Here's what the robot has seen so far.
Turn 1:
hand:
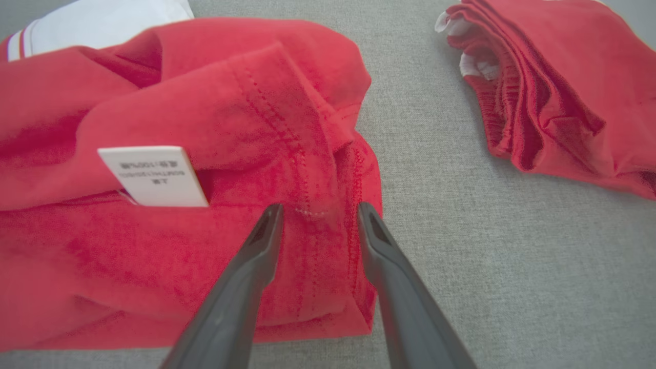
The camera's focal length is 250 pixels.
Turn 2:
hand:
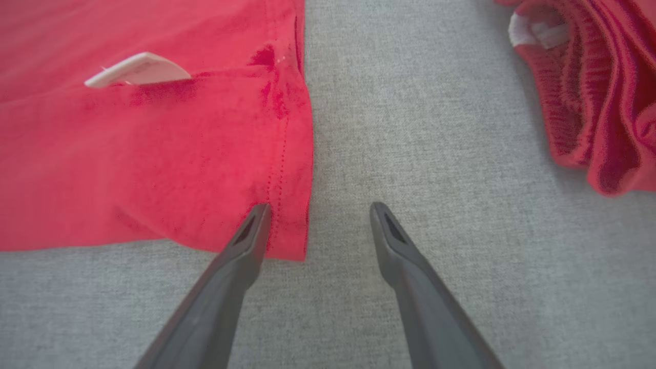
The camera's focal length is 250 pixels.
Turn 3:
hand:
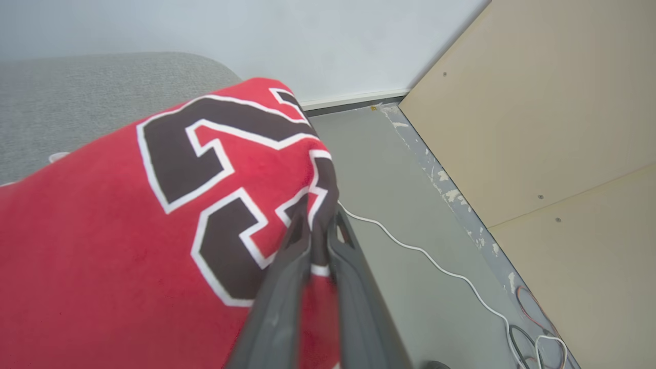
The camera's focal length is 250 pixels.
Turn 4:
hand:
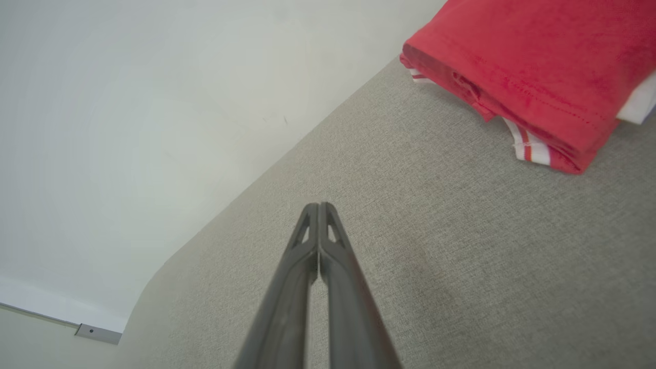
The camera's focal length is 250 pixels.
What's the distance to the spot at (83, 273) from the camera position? About 30.8 inches.
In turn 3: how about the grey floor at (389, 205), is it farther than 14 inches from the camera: yes
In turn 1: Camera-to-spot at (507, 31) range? Depth: 5.3 inches.
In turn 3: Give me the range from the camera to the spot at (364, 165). It's 31.9 inches away.
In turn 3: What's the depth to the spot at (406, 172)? 34.0 inches, roughly.
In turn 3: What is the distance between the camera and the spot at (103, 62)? The camera is 9.4 inches from the spot at (103, 62).
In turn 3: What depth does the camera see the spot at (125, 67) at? Maybe 9.7 inches.
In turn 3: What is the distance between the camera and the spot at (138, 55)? 10.6 inches or so.
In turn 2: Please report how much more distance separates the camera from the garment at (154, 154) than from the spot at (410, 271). The garment at (154, 154) sits 1.8 inches further back.
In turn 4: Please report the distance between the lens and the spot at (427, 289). Around 6.6 inches.
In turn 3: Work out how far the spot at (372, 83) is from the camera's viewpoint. Estimated at 30.0 inches.
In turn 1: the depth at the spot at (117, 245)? That's 4.2 inches.
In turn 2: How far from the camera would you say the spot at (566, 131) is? Around 4.3 inches.
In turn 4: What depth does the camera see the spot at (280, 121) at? The depth is 22.5 inches.
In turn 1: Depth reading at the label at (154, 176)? About 3.6 inches from the camera.
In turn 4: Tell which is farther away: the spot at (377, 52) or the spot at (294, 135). It's the spot at (294, 135).
